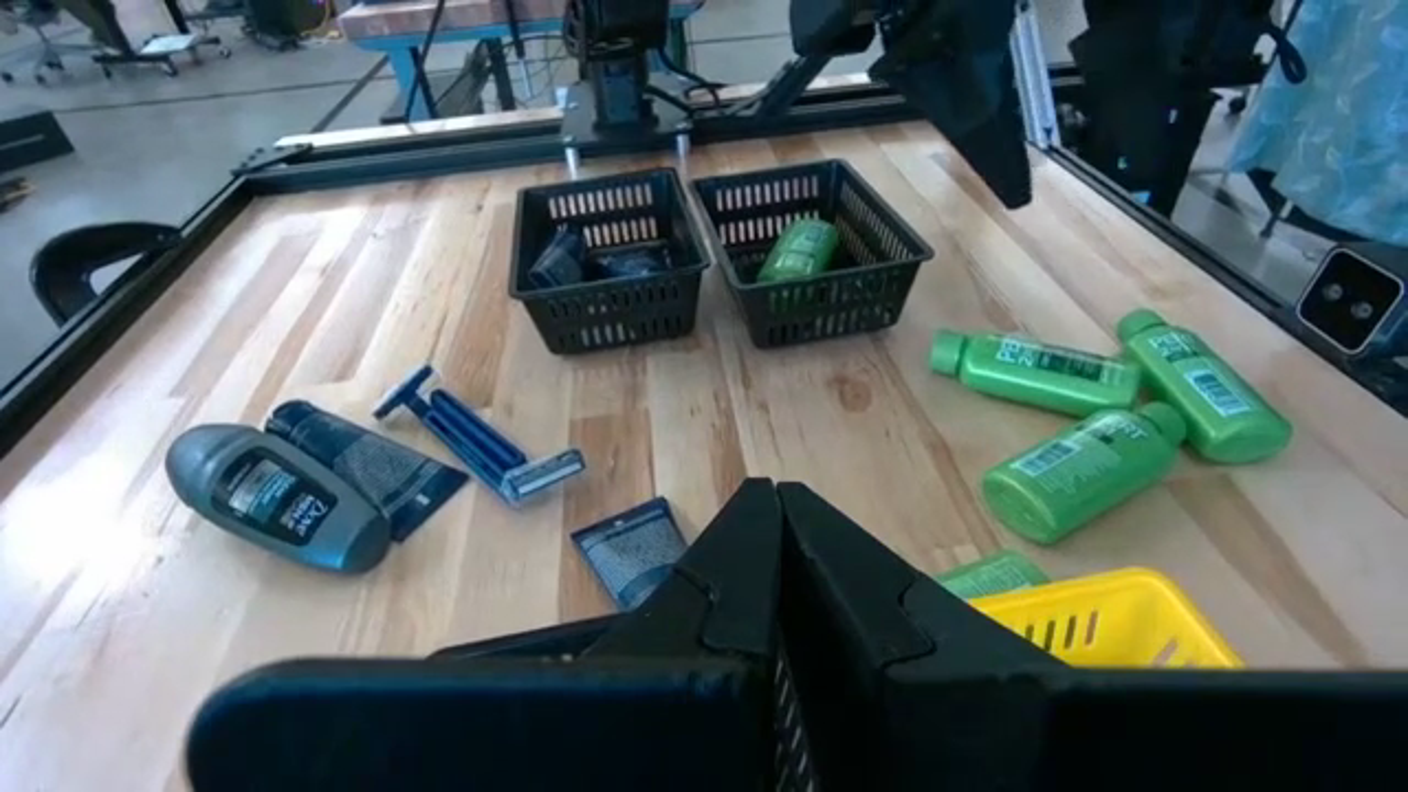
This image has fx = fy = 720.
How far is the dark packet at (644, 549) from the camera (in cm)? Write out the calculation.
True span ≈ 3.7 cm
Edge pixels: (597, 573), (677, 533)
Apparent span = √((677 - 597)² + (573 - 533)²) = 89 px
Depth = focal length × true span / apparent span = 720 × 3.7 / 89 = 29.9 cm
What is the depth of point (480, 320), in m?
0.472
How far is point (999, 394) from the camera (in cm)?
36.3
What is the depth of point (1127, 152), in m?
0.735
